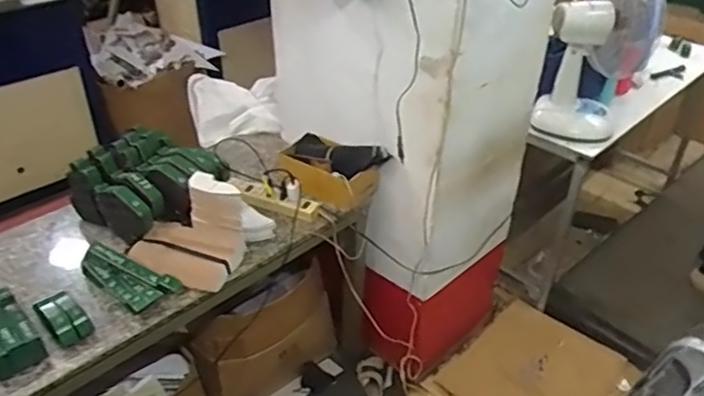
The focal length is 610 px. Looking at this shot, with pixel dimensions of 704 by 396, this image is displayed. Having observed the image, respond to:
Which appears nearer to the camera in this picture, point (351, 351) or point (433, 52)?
point (433, 52)

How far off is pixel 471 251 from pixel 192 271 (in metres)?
0.906

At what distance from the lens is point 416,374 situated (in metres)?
2.196

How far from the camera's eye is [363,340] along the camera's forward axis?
7.214 feet

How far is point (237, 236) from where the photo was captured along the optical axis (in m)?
1.578

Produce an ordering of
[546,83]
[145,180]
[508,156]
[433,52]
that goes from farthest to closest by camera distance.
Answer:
[546,83] → [508,156] → [145,180] → [433,52]

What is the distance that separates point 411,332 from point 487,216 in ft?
1.587

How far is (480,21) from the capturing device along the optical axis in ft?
4.627

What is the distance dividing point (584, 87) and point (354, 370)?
129.3cm

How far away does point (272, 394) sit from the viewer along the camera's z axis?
7.002 ft

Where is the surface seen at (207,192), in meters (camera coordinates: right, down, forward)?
(-0.373, -0.014, 1.574)

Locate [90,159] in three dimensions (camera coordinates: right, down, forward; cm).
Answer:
(-73.2, -10.7, 170.3)

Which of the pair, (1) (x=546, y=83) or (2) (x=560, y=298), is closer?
(1) (x=546, y=83)

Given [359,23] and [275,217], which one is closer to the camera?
[359,23]

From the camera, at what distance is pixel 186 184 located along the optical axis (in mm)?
1657

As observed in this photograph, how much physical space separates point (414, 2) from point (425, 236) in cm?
67.9

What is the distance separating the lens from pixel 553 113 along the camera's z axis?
7.145 feet

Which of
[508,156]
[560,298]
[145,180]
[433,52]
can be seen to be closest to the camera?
[433,52]

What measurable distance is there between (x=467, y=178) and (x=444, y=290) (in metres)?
0.445

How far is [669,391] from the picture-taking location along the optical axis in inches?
35.52

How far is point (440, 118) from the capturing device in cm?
156.5

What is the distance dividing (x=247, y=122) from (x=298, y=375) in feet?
3.053

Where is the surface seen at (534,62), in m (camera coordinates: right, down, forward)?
(0.519, -0.386, 1.726)
